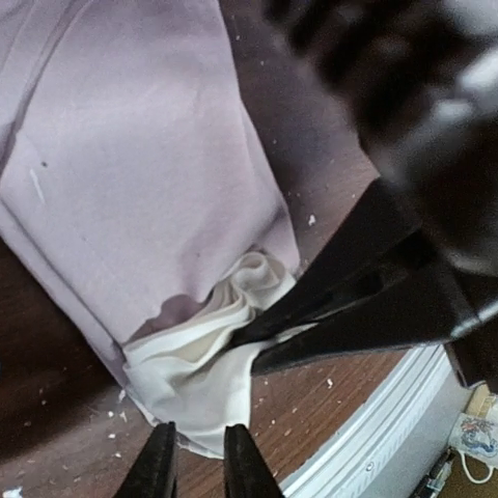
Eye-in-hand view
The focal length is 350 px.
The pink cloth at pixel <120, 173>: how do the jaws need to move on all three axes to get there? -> left: 25 millimetres, up: 67 millimetres, forward: 41 millimetres
